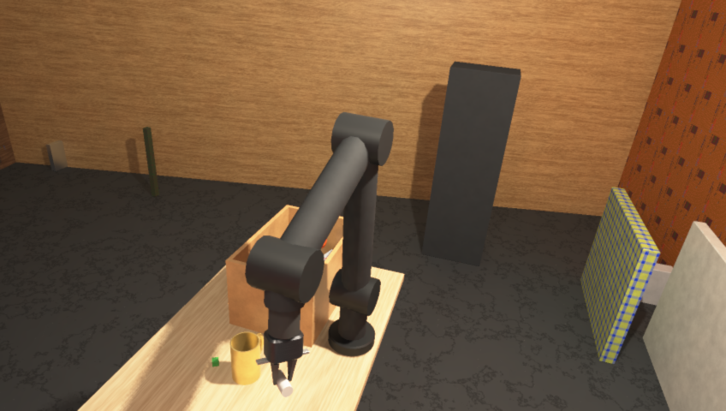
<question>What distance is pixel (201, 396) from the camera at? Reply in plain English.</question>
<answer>It's 1.15 m away.</answer>
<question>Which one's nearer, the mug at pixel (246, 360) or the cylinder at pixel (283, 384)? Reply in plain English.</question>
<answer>The cylinder is nearer.</answer>
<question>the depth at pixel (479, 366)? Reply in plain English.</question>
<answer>Looks like 2.35 m.</answer>
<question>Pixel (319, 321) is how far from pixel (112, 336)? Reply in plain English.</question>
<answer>1.54 m or so.</answer>
